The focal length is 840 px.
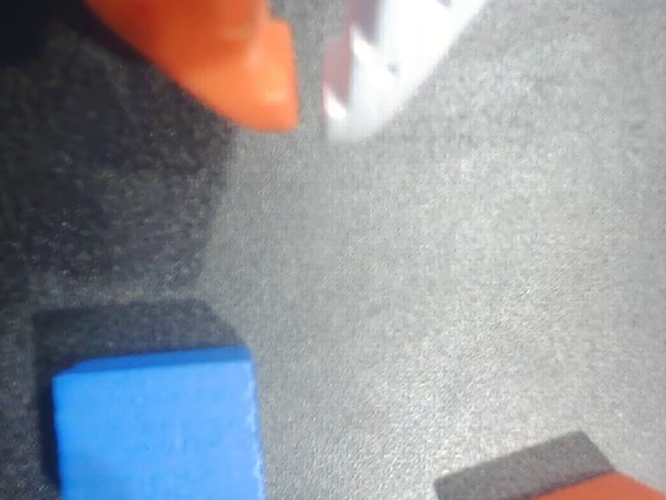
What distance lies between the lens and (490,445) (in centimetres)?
9.1

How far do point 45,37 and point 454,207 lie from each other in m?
0.050

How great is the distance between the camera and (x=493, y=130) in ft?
0.303

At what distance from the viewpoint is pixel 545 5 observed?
93mm

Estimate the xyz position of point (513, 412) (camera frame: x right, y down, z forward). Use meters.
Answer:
(0.020, 0.018, 0.091)

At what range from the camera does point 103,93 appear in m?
0.092

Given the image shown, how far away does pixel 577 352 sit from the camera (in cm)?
9.2

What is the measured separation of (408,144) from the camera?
3.63 inches

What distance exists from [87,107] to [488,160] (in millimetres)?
45

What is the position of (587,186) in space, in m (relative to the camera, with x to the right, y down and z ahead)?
(0.028, -0.007, 0.093)

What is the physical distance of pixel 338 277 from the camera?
3.63 inches

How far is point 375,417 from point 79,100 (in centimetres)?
4.8

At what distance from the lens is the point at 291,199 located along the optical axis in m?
0.092

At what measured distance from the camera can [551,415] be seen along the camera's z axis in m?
0.091

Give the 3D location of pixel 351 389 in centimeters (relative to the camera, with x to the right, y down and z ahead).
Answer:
(0.2, 1.5, 9.1)

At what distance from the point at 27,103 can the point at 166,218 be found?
0.067ft

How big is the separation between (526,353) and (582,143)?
0.024 m

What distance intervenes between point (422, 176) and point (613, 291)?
0.025 metres
